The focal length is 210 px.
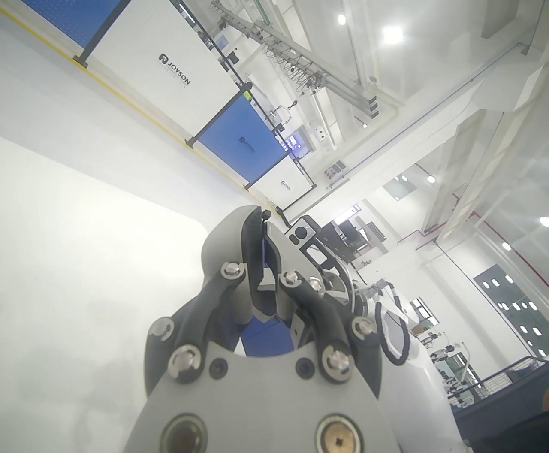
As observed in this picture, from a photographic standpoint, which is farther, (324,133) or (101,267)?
(324,133)

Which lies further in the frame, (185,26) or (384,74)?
(384,74)

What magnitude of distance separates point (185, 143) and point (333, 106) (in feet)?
12.88

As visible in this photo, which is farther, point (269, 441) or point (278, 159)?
point (278, 159)

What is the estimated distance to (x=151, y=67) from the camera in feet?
7.31

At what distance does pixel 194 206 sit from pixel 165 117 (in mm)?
1543

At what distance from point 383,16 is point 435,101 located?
1796 millimetres

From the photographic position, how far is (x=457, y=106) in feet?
11.11

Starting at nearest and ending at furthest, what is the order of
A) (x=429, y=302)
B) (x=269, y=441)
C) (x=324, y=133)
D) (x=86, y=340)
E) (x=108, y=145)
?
(x=269, y=441) → (x=86, y=340) → (x=108, y=145) → (x=324, y=133) → (x=429, y=302)

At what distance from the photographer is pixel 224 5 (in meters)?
3.92

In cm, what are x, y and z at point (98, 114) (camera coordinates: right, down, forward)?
(-151.0, -100.6, 174.3)

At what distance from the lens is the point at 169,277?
0.46 meters

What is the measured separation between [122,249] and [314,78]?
5.62 metres

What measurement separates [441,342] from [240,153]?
7.58m

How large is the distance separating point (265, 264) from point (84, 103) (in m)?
2.47

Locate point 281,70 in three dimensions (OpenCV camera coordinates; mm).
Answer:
(330, -3562, 4583)

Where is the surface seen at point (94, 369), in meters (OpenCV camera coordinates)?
(-0.235, 0.196, 0.259)

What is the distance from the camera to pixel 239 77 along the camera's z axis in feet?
8.80

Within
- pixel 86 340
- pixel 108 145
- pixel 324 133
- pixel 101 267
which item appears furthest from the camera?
pixel 324 133

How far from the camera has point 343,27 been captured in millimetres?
3765

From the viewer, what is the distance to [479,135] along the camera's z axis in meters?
4.09

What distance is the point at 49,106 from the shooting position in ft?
4.32

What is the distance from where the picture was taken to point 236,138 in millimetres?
3260
